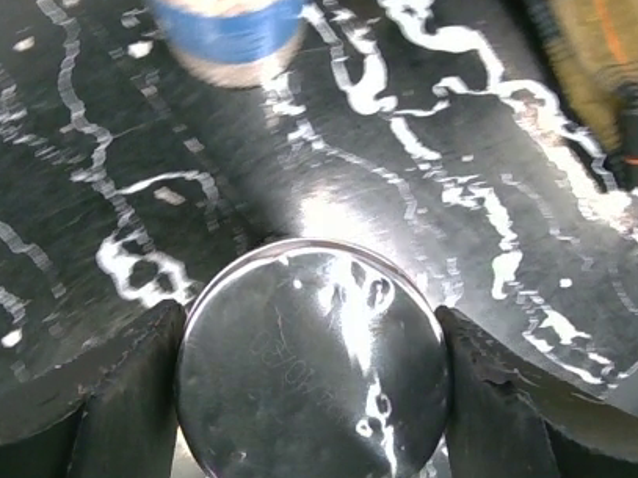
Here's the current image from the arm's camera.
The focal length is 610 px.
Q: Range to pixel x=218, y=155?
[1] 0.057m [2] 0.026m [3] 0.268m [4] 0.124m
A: 3
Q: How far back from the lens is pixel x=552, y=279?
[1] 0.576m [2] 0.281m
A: 2
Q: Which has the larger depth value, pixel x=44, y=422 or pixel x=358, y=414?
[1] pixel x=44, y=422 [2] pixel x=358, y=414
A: 2
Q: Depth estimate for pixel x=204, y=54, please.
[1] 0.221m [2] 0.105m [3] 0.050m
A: 1
